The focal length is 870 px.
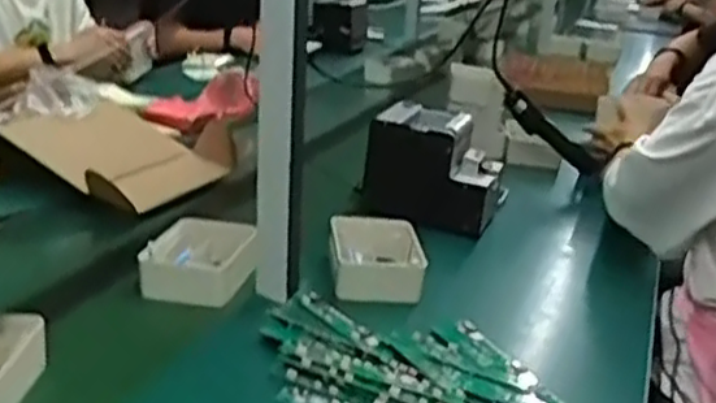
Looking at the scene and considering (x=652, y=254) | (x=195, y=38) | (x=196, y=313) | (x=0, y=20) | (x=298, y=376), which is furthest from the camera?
(x=195, y=38)

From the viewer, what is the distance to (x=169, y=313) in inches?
40.90

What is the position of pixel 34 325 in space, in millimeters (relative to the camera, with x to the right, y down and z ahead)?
(-310, 119, 859)

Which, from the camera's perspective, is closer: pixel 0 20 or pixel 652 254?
pixel 652 254

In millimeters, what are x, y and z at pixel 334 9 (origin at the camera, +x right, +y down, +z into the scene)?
(-69, -568, 2601)

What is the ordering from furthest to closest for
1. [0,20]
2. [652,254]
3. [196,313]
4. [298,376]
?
[0,20]
[652,254]
[196,313]
[298,376]

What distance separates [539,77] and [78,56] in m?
1.067

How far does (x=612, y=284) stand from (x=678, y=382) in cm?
15.6

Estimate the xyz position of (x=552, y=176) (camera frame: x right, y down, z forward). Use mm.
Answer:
(374, -49, 1662)

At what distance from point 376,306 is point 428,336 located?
3.47 inches

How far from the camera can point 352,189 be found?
4.624ft

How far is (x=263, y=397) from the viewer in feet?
2.650

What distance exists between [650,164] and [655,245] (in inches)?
7.13

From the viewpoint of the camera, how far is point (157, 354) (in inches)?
41.81

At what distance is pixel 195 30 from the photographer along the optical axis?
250.3 centimetres

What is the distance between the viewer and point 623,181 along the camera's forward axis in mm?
1138

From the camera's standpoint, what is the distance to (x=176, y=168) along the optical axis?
1495 millimetres

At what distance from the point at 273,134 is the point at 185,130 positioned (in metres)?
0.754

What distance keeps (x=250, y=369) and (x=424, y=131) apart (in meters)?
0.501

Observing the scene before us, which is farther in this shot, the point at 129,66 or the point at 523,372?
the point at 129,66

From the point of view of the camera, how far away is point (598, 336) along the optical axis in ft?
3.728

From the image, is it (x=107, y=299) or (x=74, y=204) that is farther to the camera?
(x=74, y=204)

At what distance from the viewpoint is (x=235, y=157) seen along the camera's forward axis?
4.923 feet
